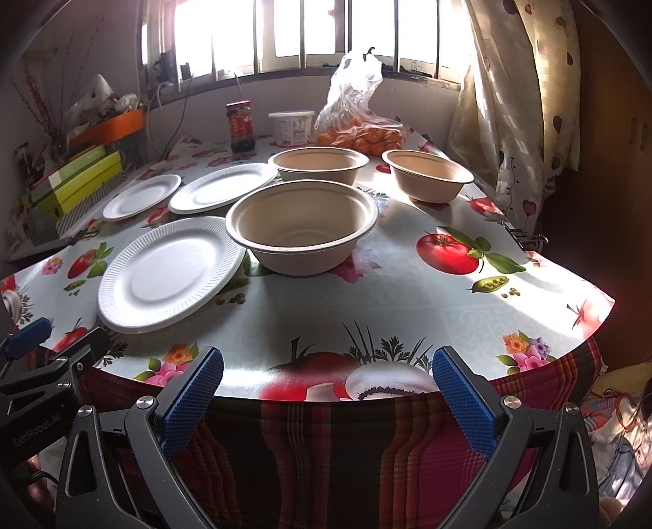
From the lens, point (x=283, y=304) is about 19.0 cm away.
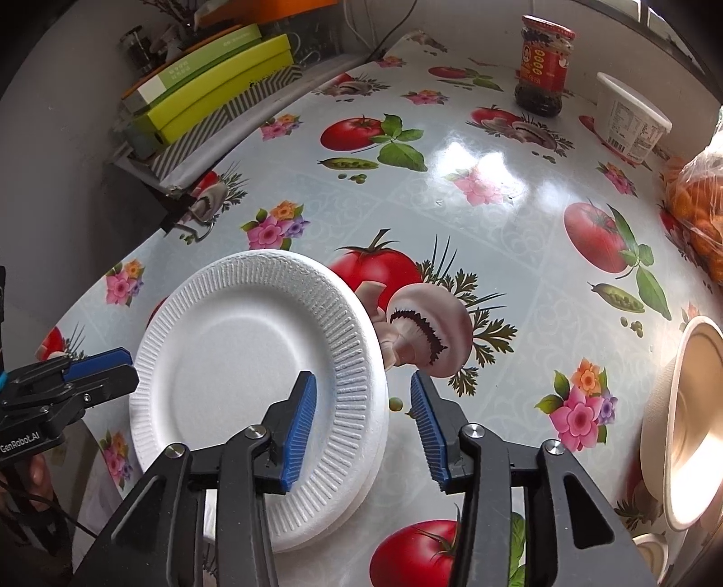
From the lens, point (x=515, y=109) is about 24.0 cm away.
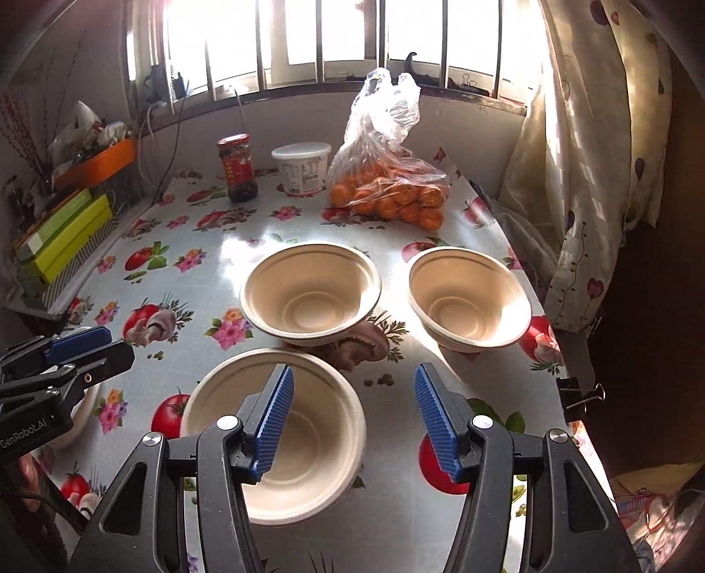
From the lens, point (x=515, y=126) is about 48.2 cm away.
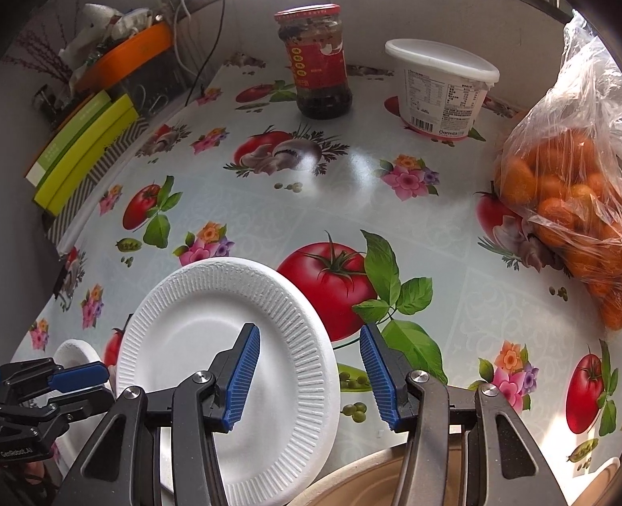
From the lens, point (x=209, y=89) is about 37.3 cm away.
